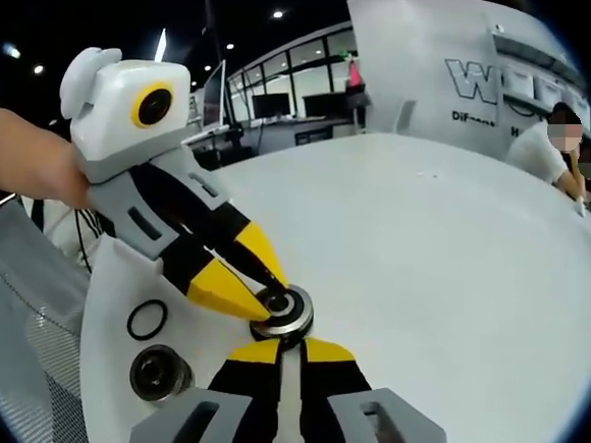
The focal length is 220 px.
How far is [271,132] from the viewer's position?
2.115 meters

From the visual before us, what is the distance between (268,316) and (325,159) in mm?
472

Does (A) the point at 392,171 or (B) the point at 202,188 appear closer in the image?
(B) the point at 202,188

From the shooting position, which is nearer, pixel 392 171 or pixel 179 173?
pixel 179 173

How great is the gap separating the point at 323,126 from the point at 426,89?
123.8 cm

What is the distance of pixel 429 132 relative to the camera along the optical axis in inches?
72.71

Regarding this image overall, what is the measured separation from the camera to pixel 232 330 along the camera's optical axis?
133mm

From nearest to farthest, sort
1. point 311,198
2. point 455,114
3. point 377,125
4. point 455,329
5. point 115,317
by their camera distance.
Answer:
point 455,329
point 115,317
point 311,198
point 455,114
point 377,125

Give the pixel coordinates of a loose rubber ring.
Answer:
(147, 319)

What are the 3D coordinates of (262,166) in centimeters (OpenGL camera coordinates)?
(-8.2, 13.7, -52.0)

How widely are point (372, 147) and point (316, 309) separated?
2.076 ft

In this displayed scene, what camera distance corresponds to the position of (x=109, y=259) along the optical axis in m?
0.225

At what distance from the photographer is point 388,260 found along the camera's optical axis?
0.182 meters

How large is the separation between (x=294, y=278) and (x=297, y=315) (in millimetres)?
56

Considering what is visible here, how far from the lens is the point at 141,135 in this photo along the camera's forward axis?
0.264 ft

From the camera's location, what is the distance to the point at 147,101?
0.231ft

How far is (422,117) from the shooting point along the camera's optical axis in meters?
1.812

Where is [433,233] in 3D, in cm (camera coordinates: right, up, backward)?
(15.7, -1.2, -20.9)
